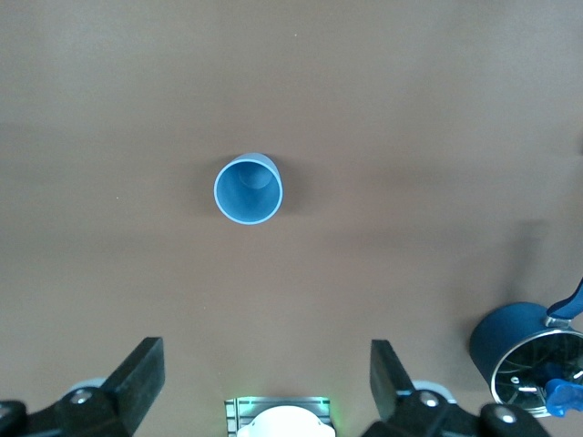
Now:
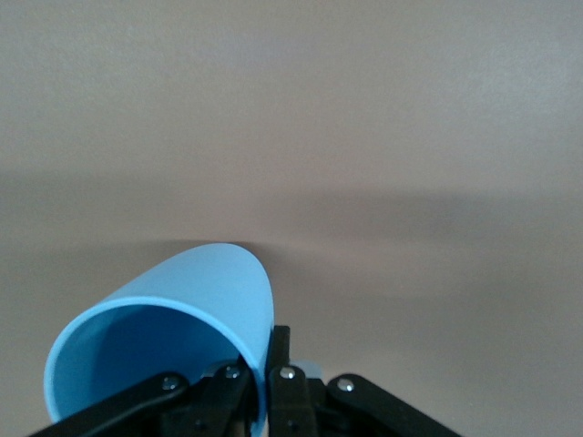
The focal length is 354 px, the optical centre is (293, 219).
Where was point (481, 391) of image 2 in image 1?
[377, 222]
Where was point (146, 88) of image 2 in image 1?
[214, 86]
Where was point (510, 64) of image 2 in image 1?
[372, 65]
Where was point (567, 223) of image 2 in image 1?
[408, 136]
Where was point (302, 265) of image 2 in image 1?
[287, 162]
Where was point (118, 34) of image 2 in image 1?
[202, 64]
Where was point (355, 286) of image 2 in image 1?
[312, 171]
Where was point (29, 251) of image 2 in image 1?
[165, 163]
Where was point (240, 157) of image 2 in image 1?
[256, 114]
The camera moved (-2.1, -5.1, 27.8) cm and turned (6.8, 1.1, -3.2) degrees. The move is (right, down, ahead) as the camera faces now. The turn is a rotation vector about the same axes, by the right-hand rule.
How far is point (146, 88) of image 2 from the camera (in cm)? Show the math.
Same point in image 1: (214, 86)
Lens distortion: small
With the camera's turn undone = (214, 86) rotated by (-6.8, -1.1, 3.2) degrees = (216, 127)
Shift in x = 216 - 146 = 70 px
Pixels from centre = 216 - 293 = -77 px
Depth = (focal length * move right - pixels from centre * move ahead) / shift = (354 * (-2.1) - (-77) * 27.8) / 70 = (-743.4 - (-2140.6)) / 70 = 1397.2 / 70 = 20.0 cm
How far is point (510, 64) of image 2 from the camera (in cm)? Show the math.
Same point in image 1: (372, 65)
Lens distortion: small
With the camera's turn undone = (372, 65) rotated by (-6.8, -1.1, 3.2) degrees = (369, 117)
Shift in x = 369 - 510 = -141 px
Pixels from centre = 369 - 293 = 76 px
Depth = (focal length * move right - pixels from centre * move ahead) / shift = (354 * (-2.1) - 76 * 27.8) / (-141) = (-743.4 - 2112.8) / (-141) = -2856.2 / (-141) = 20.3 cm
